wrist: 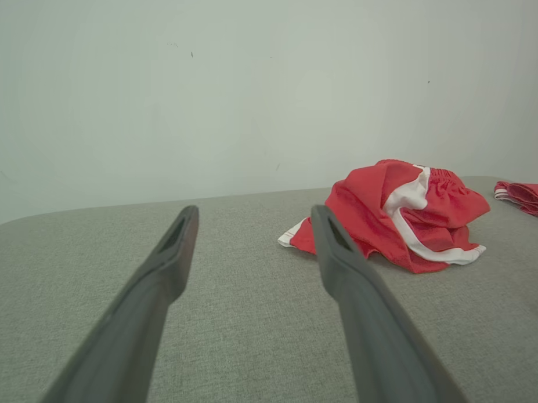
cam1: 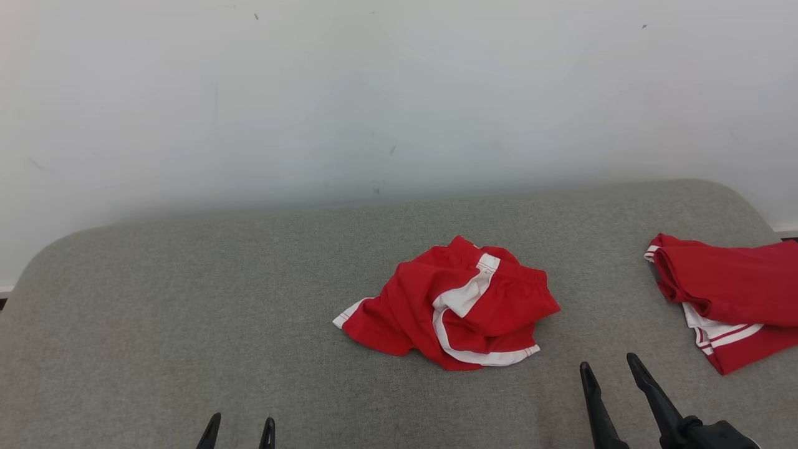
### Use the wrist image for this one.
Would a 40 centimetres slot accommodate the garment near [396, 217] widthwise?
yes

